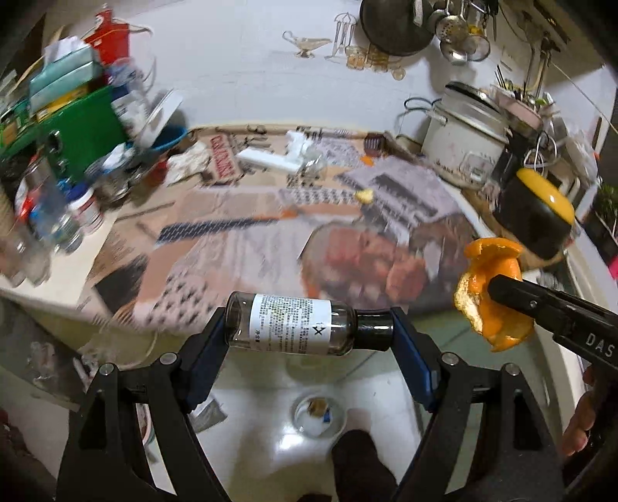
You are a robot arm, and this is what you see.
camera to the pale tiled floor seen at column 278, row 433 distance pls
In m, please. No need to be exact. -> 0.71 m
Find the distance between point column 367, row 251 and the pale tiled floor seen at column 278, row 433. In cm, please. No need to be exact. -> 81 cm
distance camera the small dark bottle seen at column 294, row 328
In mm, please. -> 92 mm
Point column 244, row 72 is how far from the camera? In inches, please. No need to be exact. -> 19 in
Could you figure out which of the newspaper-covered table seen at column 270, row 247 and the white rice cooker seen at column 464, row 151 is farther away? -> the white rice cooker
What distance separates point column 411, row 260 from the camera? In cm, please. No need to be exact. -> 35 cm
